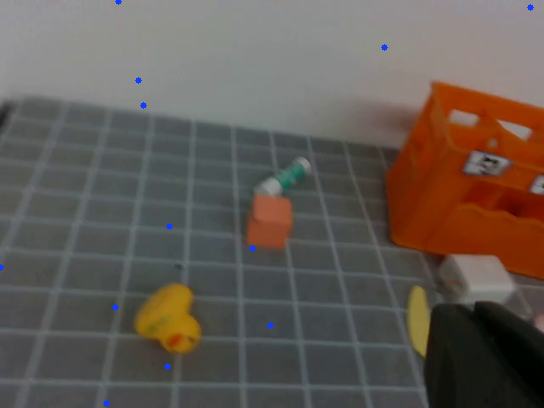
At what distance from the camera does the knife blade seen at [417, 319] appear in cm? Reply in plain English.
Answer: From the lens, the knife blade seen at [417, 319] is about 47.6 centimeters away.
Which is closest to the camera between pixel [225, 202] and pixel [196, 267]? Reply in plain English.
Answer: Comparing how far pixel [225, 202] and pixel [196, 267] are from the camera, the nearer is pixel [196, 267].
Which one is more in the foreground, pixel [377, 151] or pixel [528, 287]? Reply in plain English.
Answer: Between pixel [528, 287] and pixel [377, 151], the nearer to the camera turns out to be pixel [528, 287].
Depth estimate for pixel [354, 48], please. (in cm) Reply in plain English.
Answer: In this image, the depth of pixel [354, 48] is roughly 61.4 centimeters.
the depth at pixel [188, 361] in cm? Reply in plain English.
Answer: The estimated depth of pixel [188, 361] from the camera is 39.4 centimeters.
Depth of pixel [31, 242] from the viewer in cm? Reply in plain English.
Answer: From the viewpoint of this photo, pixel [31, 242] is 45.3 centimeters away.
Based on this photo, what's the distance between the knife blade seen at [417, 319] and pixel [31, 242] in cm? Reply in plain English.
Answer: The straight-line distance between the knife blade seen at [417, 319] and pixel [31, 242] is 35.2 centimeters.
